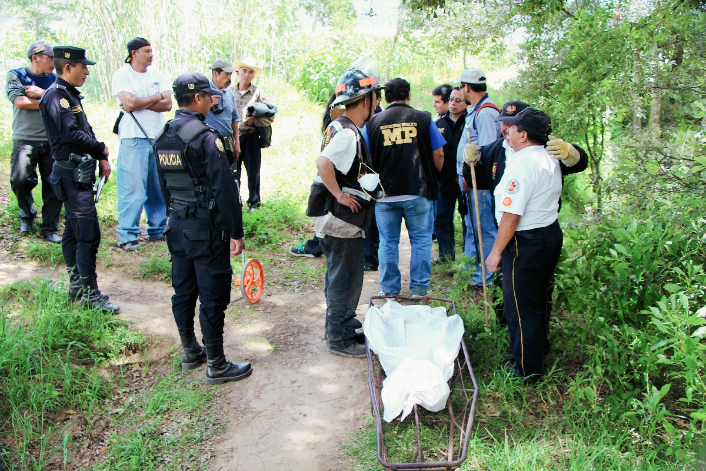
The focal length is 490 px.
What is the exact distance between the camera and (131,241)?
5715 millimetres

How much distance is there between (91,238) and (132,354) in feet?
3.46

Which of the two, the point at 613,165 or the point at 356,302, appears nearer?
the point at 356,302

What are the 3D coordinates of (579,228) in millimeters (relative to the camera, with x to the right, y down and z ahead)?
(1684, -50, 3664)

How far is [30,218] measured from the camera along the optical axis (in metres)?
5.70

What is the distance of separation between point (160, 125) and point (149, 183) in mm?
752

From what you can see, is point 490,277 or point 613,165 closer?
point 490,277

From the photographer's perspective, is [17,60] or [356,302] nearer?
[356,302]

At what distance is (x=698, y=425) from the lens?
2.71 m

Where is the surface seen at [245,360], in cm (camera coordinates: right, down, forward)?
(-83, 97, 381)

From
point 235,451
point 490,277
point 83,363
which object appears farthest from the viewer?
point 490,277

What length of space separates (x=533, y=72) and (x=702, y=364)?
5254 mm

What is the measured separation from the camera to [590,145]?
7367 millimetres

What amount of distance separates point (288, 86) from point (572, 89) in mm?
11205

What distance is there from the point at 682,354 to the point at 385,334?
1.69 meters

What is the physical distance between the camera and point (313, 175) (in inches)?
363

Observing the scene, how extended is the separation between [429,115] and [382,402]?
2541 millimetres

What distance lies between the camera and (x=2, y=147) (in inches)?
311

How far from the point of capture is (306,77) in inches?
528

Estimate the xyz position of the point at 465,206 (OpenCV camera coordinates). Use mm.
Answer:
(1166, -295, 5094)

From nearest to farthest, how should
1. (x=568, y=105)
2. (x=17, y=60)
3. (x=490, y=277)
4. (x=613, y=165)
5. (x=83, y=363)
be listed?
(x=83, y=363) < (x=490, y=277) < (x=568, y=105) < (x=613, y=165) < (x=17, y=60)

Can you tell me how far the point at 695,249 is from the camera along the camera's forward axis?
282cm

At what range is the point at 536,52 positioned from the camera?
6.59 m
